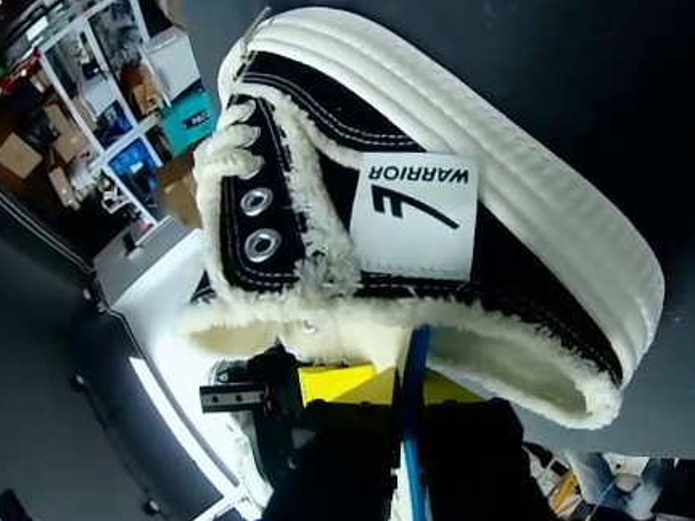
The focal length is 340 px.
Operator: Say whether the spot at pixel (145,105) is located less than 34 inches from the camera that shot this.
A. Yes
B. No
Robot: B.
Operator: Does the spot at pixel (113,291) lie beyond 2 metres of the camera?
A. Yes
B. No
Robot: A.
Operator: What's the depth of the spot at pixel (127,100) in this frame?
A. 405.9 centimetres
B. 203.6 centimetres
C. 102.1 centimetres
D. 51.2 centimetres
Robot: B.
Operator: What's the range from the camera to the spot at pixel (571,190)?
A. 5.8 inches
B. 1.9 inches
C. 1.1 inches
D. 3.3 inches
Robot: D.
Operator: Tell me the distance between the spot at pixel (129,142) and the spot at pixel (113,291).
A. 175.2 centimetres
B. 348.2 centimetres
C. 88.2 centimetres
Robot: A.
